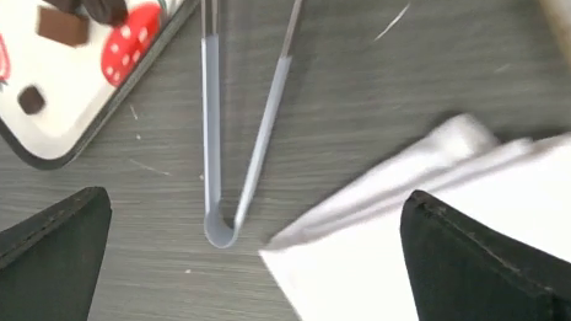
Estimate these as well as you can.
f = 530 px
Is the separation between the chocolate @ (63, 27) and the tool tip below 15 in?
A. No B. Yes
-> B.
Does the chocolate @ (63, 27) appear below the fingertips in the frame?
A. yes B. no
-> B.
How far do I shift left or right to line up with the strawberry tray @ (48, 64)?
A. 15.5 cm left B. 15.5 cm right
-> A.
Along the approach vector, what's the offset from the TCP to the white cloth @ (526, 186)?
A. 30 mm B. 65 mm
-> B.
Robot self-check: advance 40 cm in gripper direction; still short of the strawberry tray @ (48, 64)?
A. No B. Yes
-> A.
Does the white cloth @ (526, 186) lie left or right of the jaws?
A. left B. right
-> B.
